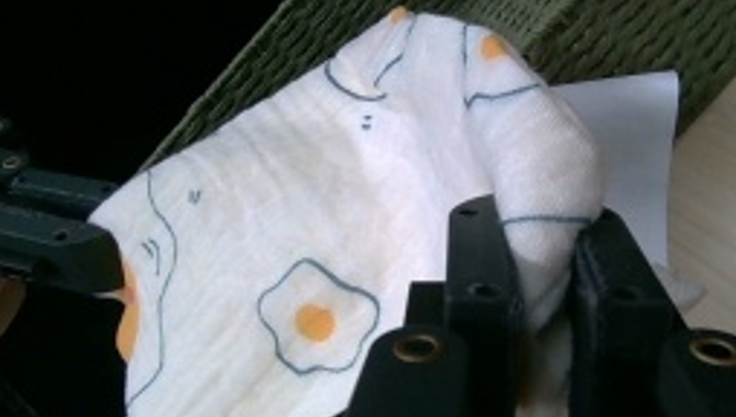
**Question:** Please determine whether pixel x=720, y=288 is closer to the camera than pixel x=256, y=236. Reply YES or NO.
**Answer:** NO

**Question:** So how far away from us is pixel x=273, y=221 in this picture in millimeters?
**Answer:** 172 millimeters

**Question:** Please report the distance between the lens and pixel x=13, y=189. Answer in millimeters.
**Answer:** 216 millimeters

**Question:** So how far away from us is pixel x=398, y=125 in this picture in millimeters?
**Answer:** 170 millimeters

